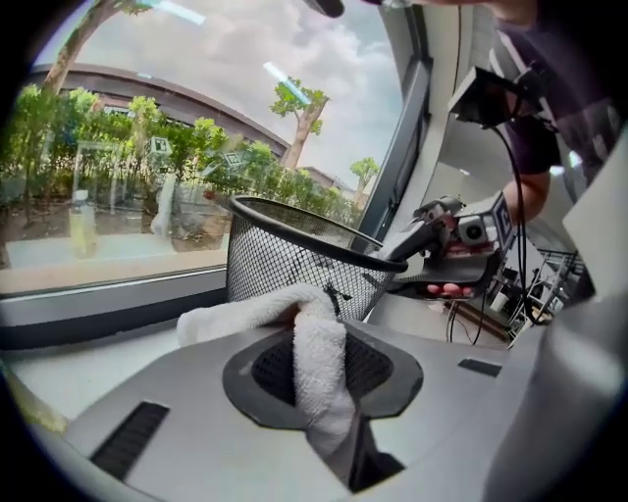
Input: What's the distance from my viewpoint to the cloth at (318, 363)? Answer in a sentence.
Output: The depth at the cloth at (318, 363) is 77 millimeters.
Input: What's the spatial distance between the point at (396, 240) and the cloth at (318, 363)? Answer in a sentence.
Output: distance from the point at (396, 240) to the cloth at (318, 363) is roughly 159 millimeters
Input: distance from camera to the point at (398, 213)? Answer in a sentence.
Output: The distance from the camera to the point at (398, 213) comes out to 1694 millimeters.
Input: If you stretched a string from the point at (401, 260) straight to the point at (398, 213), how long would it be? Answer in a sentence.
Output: The direct distance between the point at (401, 260) and the point at (398, 213) works out to 1851 millimeters.
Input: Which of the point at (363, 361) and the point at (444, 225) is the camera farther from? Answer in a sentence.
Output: Depth comparison of the point at (363, 361) and the point at (444, 225): the farther is the point at (444, 225).
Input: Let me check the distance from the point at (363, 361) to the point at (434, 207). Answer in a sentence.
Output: The vector from the point at (363, 361) to the point at (434, 207) has a length of 210 millimeters.
